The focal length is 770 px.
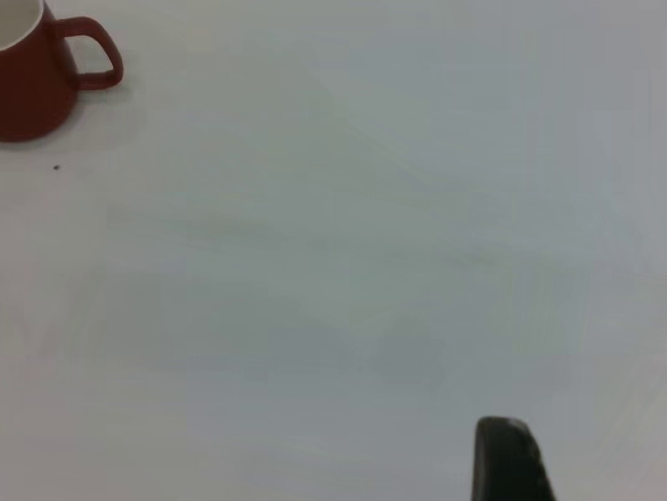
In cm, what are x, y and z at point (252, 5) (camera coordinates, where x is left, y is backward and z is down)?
(6.6, -63.1, -19.8)

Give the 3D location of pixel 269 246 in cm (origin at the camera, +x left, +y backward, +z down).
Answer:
(4.3, -52.6, -0.3)

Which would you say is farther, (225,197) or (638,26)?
(638,26)

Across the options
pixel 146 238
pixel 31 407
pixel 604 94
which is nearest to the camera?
pixel 31 407

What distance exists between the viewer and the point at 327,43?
61.5 cm

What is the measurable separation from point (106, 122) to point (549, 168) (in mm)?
325

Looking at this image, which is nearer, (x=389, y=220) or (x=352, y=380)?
(x=352, y=380)

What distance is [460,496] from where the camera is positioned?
1.484ft

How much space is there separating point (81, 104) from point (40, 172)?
0.063 m

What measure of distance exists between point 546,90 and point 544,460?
0.943 ft

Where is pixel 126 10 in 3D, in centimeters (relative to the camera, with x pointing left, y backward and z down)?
(16.4, -62.3, -19.0)

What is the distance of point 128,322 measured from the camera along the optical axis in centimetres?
49.7

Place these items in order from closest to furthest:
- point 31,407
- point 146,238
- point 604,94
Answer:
point 31,407 → point 146,238 → point 604,94

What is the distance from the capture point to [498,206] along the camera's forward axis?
548mm

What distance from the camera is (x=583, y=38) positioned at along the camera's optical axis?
628 millimetres

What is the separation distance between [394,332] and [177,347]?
139mm

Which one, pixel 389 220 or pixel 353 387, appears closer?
pixel 353 387

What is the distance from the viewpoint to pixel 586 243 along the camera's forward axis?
1.761 ft

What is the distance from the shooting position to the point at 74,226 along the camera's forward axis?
1.735 feet

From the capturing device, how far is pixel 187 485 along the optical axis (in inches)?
17.73

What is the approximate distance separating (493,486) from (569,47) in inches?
22.95

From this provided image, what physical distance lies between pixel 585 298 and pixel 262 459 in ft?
0.777

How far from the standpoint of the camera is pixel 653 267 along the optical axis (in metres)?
0.530
